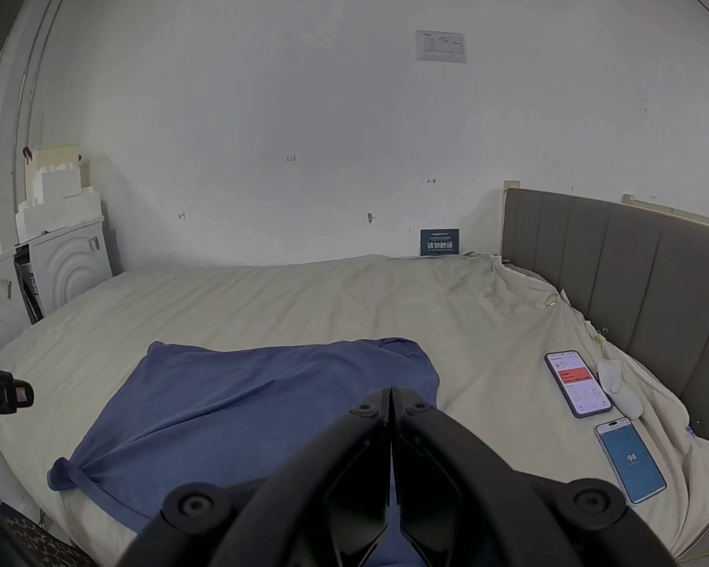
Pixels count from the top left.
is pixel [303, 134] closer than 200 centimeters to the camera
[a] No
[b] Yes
[b] Yes
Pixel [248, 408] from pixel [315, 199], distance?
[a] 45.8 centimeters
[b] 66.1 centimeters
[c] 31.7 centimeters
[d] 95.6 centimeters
[d] 95.6 centimeters
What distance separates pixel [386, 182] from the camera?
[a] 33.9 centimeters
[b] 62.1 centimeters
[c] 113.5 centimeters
[c] 113.5 centimeters
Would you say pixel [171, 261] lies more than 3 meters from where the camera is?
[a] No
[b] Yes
[a] No
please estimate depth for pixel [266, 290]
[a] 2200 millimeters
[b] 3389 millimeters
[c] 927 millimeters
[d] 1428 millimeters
[c] 927 millimeters
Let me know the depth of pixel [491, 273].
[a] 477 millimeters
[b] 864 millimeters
[b] 864 millimeters
